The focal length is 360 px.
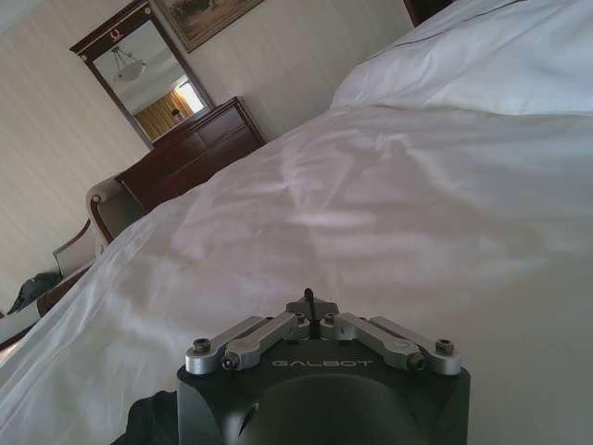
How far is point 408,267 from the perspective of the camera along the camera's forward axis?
0.268 metres

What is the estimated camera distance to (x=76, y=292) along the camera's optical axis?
93.8cm

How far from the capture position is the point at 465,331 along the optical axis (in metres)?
0.190

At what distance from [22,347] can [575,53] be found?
94.5 centimetres

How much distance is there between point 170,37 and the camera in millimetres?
2953

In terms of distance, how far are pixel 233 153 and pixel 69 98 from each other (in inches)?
60.97

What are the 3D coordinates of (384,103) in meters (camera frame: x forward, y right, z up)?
(0.825, 0.211, 0.280)

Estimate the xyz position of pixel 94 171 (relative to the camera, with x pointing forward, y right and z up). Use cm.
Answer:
(328.2, -179.9, 50.1)

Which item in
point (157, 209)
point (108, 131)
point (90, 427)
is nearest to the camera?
point (90, 427)

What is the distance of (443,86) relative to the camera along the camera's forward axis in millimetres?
552

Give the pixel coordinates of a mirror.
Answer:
[148, 82]

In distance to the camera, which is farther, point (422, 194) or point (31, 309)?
point (31, 309)

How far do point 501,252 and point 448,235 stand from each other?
50 millimetres

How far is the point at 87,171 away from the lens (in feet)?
10.755

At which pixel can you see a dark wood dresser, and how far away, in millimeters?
(200,158), 2871 millimeters

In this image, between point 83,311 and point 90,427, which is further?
point 83,311

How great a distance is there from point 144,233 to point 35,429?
700 millimetres

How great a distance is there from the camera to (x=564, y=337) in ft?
0.495

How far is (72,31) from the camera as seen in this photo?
2909mm
